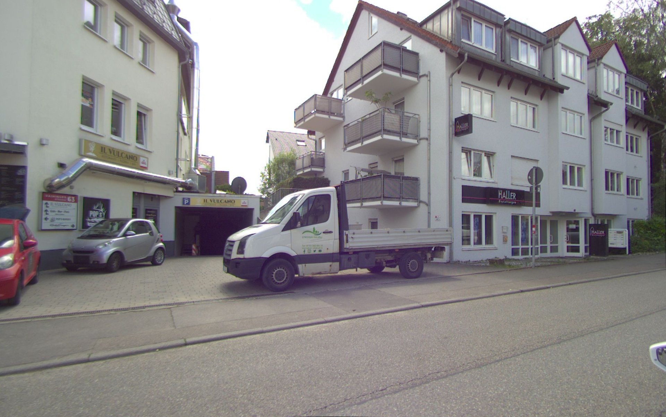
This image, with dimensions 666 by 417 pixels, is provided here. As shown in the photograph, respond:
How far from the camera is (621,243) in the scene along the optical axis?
1710 centimetres

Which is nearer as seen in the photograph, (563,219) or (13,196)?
(13,196)

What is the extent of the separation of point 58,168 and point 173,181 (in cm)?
562

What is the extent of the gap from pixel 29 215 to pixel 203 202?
711cm

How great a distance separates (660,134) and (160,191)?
34.2 meters

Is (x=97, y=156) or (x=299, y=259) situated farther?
(x=97, y=156)

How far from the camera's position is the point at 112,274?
28.6 feet

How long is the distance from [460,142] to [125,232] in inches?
494

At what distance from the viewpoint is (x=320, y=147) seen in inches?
926

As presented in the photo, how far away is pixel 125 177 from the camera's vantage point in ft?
42.8

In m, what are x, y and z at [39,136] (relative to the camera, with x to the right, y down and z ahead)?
(-8.37, -2.03, 9.67)

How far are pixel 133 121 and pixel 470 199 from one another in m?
14.0

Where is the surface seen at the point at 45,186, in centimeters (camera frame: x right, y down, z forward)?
(-842, -70, 992)

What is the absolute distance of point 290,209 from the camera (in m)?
7.59

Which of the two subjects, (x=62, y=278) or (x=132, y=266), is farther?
(x=132, y=266)

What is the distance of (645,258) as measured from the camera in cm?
1340

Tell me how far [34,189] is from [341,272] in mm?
8944

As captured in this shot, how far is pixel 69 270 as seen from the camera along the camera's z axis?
364 inches

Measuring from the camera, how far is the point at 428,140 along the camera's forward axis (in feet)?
47.1

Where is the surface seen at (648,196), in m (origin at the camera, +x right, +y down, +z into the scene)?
(22.78, -1.01, 24.89)

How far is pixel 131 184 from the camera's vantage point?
1333 centimetres

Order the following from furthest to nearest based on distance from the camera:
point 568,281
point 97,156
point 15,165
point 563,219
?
1. point 563,219
2. point 97,156
3. point 15,165
4. point 568,281

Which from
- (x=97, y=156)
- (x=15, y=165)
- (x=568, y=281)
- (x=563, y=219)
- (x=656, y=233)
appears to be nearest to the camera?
(x=568, y=281)
